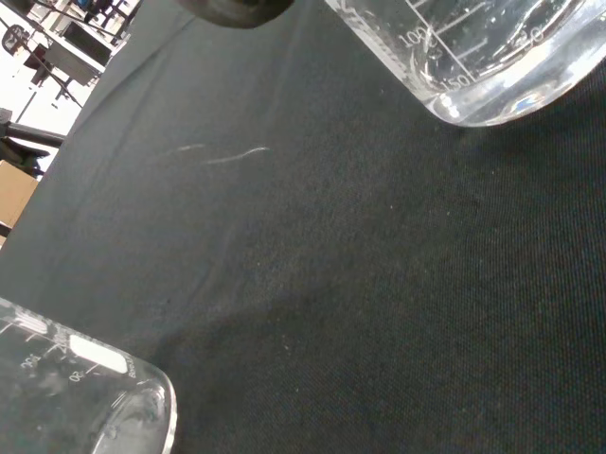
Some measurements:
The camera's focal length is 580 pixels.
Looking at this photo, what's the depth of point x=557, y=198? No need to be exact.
about 0.13 m
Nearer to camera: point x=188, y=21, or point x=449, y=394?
point x=449, y=394
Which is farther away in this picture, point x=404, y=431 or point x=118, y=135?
point x=118, y=135
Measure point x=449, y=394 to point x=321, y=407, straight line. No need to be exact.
about 0.04 m
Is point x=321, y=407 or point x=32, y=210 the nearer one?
point x=321, y=407
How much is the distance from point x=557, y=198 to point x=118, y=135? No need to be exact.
about 0.44 m
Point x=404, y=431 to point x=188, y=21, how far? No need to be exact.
about 0.50 m
